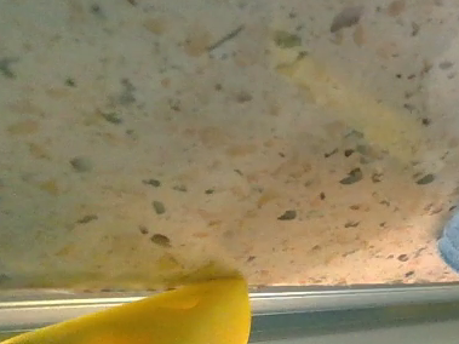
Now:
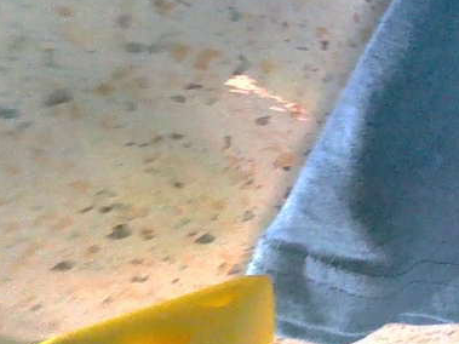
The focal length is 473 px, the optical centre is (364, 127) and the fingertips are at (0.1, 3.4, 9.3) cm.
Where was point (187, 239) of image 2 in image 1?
[409, 180]
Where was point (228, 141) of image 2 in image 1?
out of view
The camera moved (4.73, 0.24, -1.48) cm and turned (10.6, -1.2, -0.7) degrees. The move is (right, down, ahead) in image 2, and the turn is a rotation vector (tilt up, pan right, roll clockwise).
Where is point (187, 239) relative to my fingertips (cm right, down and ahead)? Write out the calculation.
Match in image 1: (409, 180)
Lens distortion: small
Corrected for the turn = (409, 180) rotated by (-10.6, 1.2, 0.7) degrees = (420, 272)
Shift in x = 420 - 187 = 233 px
Pixels from centre = 420 - 364 = 56 px
Depth = (focal length · move right - pixels from centre · move ahead) / shift = (473 · 4.73 - 56 · (-1.48)) / 233 = (2237.29 - (-82.88)) / 233 = 2320.17 / 233 = 10.0 cm
Right of the camera = (x - centre x) · depth / focal length = (187 - 364) · 10.0 / 473 = -3.7 cm
Down from the camera = (y - centre y) · depth / focal length = (239 - 127) · 10.0 / 473 = 2.4 cm
From the fingertips = (right, down, depth) - fingertips = (-3.7, 2.4, 10.0) - (0.1, 3.4, 9.3) = (-3.8, -1.0, 0.7) cm
Between the fingers? maybe
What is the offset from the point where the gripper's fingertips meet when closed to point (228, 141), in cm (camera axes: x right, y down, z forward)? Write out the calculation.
Match in image 1: out of view, so can't triangulate
Depth by eye ≈ 8.9 cm
Right of the camera = (x - centre x) · depth / focal length = (228 - 364) · 8.9 / 473 = -2.6 cm
Down from the camera = (y - centre y) · depth / focal length = (141 - 127) · 8.9 / 473 = 0.3 cm
From the fingertips = (right, down, depth) - fingertips = (-2.6, 0.3, 8.9) - (0.1, 3.4, 9.3) = (-2.7, -3.1, -0.4) cm
Between the fingers? no
